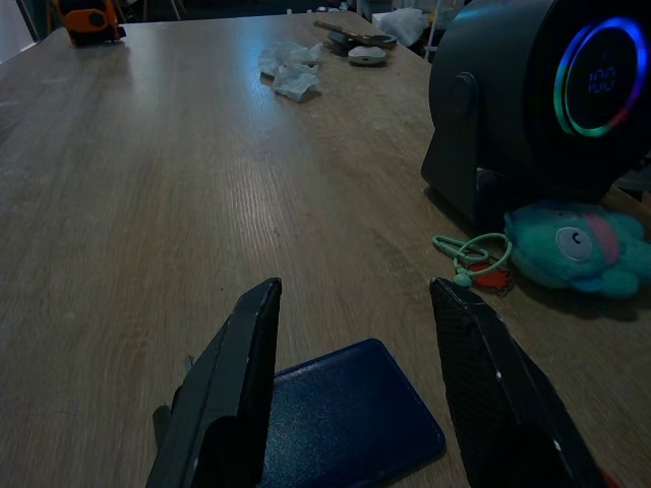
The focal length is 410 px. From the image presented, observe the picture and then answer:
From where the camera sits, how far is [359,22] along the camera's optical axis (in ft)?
2.68

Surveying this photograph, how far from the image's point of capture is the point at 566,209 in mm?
264

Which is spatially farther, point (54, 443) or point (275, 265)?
point (275, 265)

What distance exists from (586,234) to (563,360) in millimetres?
79

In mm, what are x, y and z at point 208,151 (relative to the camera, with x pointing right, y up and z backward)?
(-119, 91, -402)

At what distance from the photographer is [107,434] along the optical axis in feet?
0.62

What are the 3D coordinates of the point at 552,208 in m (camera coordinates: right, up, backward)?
(0.148, 0.023, -0.266)

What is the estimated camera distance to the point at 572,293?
0.26 m

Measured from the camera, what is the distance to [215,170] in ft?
1.24

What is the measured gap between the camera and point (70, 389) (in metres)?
0.21

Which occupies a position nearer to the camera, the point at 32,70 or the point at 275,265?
the point at 275,265

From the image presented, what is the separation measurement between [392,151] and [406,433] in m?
0.29

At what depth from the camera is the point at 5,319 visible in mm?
240

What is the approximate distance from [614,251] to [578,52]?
0.391 feet

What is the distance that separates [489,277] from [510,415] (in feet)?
0.70

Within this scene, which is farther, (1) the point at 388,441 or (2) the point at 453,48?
(2) the point at 453,48

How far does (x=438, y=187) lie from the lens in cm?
32.8

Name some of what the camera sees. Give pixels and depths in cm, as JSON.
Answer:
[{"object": "blue wallet", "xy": [346, 417], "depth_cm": 19.2}]
